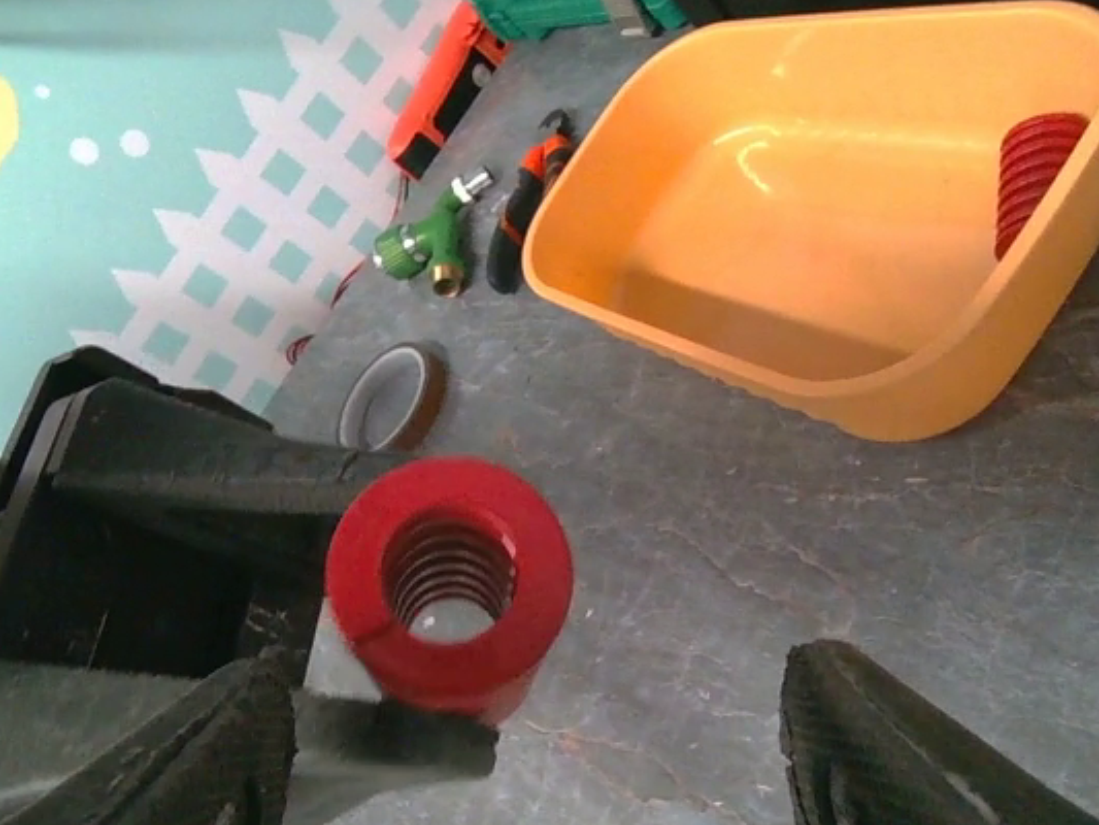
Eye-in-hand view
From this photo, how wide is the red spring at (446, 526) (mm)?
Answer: 27 millimetres
